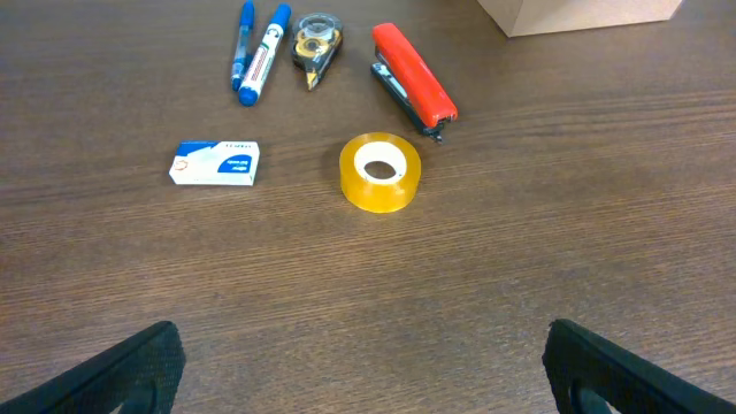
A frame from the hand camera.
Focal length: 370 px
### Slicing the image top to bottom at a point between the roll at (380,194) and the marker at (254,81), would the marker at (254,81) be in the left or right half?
Left

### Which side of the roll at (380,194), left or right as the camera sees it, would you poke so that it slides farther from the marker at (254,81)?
Left

